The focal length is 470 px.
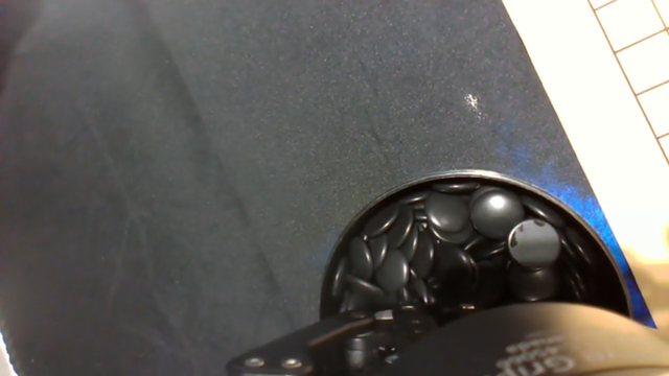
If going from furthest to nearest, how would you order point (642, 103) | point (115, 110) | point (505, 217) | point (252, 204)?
1. point (115, 110)
2. point (252, 204)
3. point (642, 103)
4. point (505, 217)

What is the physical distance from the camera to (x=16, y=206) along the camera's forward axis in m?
0.326

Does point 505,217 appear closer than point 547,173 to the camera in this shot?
Yes

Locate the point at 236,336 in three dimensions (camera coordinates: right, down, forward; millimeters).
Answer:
(-63, 89, 287)

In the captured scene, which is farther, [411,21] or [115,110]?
[115,110]

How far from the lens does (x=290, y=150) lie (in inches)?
10.76

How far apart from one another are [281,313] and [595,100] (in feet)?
0.664

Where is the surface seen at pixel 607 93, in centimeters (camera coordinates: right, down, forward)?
(12.9, -4.7, 22.9)

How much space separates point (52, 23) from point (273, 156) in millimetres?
179

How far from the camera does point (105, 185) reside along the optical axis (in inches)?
12.08

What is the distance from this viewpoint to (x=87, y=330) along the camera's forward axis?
31.6 centimetres

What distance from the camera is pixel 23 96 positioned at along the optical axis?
321 mm

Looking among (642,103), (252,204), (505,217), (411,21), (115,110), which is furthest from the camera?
(115,110)

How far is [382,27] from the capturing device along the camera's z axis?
0.257 metres

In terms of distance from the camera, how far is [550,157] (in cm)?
23.7

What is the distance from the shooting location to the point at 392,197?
0.709 feet

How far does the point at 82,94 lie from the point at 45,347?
17.5 centimetres

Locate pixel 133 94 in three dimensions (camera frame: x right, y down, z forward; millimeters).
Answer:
(-131, -60, 299)

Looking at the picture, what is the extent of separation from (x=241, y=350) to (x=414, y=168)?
0.151m

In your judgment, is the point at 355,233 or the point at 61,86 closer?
the point at 355,233

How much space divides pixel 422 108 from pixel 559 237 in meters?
0.097

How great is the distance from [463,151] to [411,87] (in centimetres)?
4.5

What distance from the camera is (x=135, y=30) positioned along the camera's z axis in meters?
0.296
